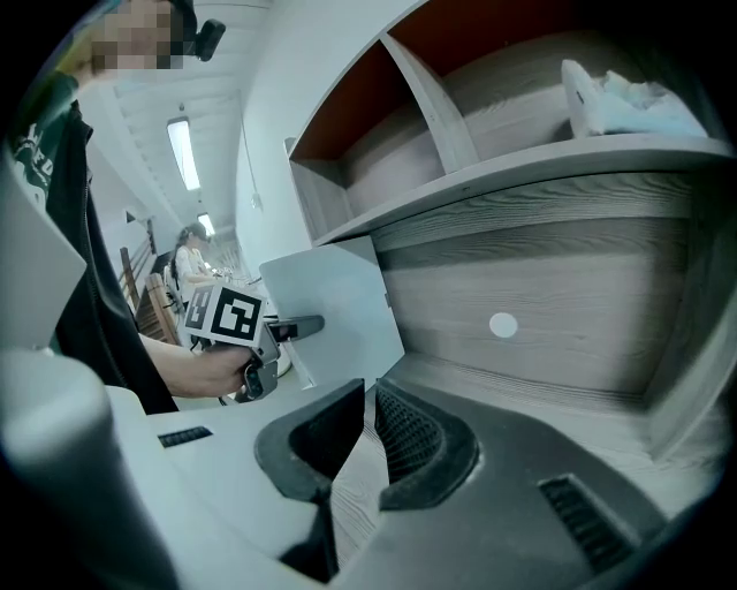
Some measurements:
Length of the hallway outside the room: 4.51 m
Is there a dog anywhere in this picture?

No, there is no dog in view.

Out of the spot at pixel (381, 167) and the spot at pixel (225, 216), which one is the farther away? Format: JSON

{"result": "spot at pixel (225, 216)"}

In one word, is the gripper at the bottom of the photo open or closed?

Open

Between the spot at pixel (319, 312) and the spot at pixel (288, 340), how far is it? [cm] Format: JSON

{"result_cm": 8.2}

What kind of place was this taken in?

An indoor room with wooden shelving

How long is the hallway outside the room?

4.51 m

